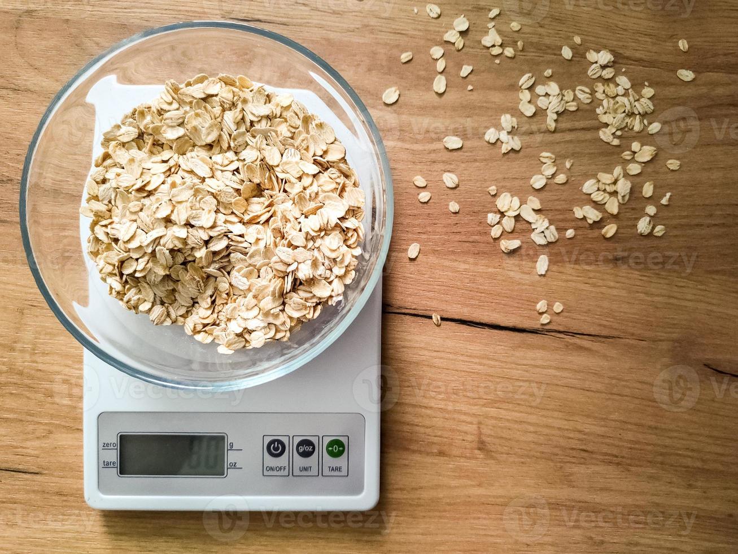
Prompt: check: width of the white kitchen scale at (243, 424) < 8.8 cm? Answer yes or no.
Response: no

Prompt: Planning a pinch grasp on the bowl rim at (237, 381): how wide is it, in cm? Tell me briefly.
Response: That'd be about 19.1 cm.

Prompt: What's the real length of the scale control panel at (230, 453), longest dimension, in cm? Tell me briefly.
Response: 14.6 cm or so.

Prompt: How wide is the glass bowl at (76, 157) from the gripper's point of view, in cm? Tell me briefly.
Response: About 19.5 cm across.

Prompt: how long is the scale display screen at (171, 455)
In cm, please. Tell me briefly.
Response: I'd put the scale display screen at (171, 455) at 5.9 cm.

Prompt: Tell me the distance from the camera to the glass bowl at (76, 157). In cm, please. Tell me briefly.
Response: Roughly 39.4 cm from the viewpoint.

